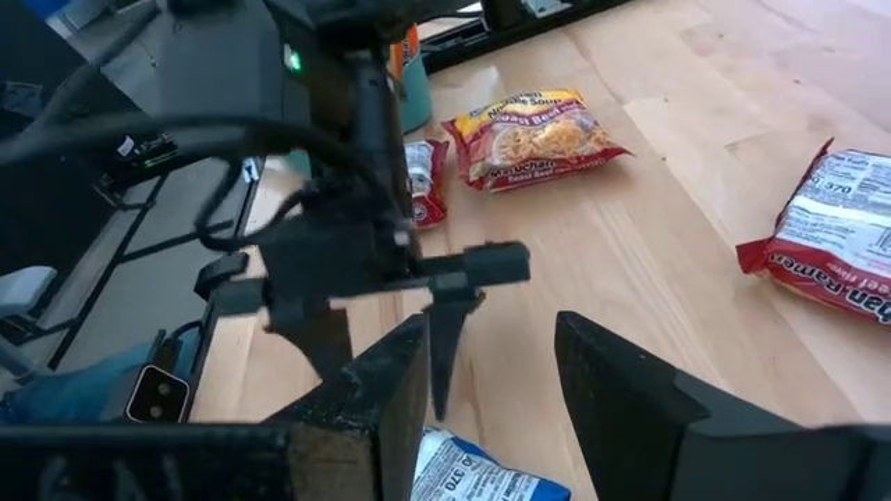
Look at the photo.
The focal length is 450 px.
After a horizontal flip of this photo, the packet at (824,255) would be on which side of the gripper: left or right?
Left
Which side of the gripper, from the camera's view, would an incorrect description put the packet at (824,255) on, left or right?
Left
